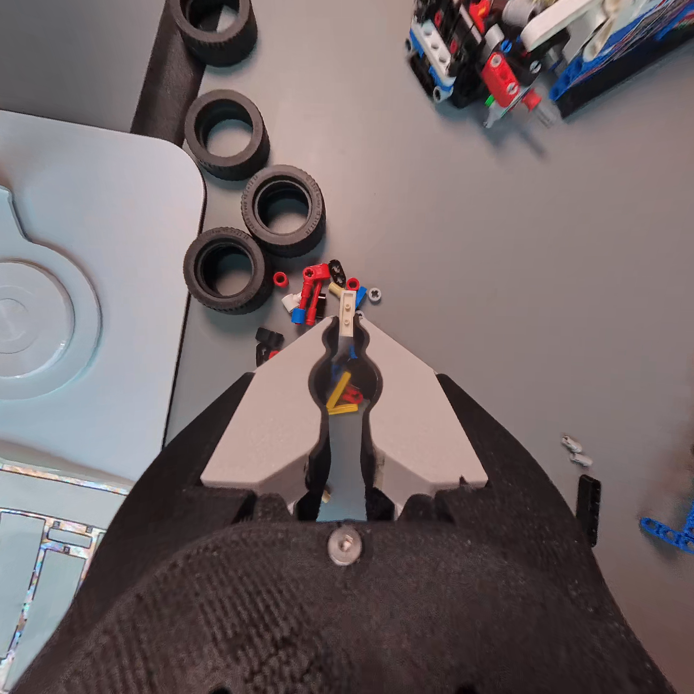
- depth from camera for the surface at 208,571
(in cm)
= 4.7
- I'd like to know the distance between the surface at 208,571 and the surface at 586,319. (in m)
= 0.221
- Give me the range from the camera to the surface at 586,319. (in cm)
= 17.8
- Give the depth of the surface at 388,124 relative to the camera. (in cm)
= 17.4
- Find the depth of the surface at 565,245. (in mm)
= 178
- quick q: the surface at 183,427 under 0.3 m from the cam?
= yep
